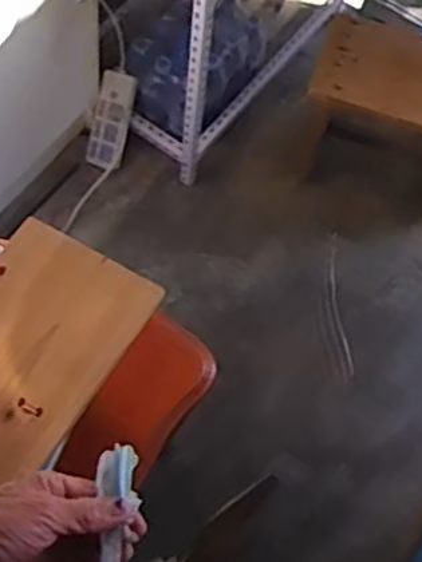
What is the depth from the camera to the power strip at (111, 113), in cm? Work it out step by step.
Opposite edges: (120, 71), (102, 169)
Actual span parallel to the image plane ≈ 21.0 cm
Span in pixels = √((120 - 102)² + (169 - 71)²) = 100 px
Focal length ≈ 810 px
Distance from the camera = focal length · actual span / span in pixels = 810 · 21.0 / 100 = 170.1 cm
